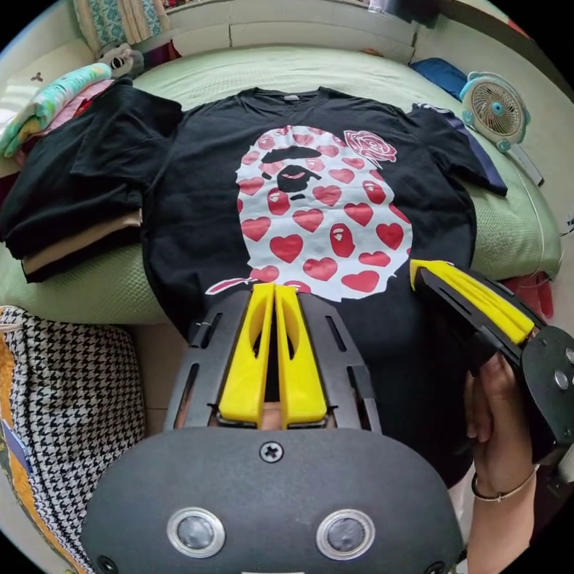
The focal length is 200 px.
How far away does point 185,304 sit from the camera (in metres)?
0.24

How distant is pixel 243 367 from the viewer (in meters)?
0.07

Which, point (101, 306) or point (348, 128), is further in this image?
point (348, 128)

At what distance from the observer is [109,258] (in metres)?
0.24

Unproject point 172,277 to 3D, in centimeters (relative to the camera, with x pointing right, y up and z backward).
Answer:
(-14.7, 1.4, -23.9)

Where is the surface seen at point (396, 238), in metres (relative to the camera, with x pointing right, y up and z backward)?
(0.151, 0.068, -0.257)

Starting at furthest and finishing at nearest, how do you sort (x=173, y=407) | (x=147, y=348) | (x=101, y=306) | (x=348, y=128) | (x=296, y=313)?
(x=147, y=348) → (x=348, y=128) → (x=101, y=306) → (x=296, y=313) → (x=173, y=407)

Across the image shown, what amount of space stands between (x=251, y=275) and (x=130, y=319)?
0.784ft

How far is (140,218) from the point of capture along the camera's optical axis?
0.24 m

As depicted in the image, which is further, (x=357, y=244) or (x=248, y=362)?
(x=357, y=244)

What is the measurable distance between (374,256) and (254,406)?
0.790ft

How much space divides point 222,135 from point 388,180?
30.1 cm

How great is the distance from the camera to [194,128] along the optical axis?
0.31 metres

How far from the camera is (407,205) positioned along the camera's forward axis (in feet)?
0.88

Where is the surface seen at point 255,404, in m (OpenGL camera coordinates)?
(-0.010, -0.040, -0.061)

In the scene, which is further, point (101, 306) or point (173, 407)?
point (101, 306)

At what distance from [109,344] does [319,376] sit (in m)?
0.66

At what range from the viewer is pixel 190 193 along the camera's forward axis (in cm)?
26.8

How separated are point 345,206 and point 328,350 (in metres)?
0.23

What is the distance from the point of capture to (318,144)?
1.021 ft

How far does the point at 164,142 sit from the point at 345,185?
0.33 m

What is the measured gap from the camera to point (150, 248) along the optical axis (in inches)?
9.76

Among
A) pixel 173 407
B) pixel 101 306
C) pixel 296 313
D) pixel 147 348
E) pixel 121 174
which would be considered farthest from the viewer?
pixel 147 348
